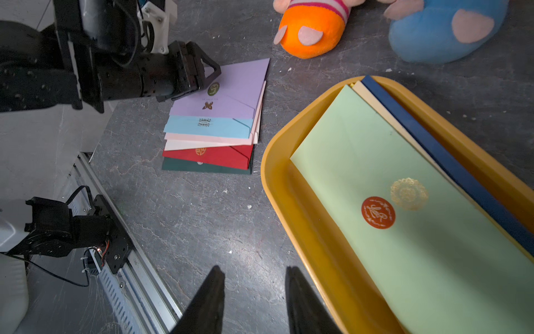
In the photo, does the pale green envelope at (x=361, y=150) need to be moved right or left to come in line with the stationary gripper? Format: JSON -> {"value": "left"}
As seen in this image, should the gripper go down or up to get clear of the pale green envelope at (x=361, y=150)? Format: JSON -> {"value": "down"}
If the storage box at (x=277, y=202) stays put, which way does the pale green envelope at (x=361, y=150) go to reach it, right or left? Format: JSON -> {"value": "left"}
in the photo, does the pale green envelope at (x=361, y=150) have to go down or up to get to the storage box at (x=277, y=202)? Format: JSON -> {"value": "down"}
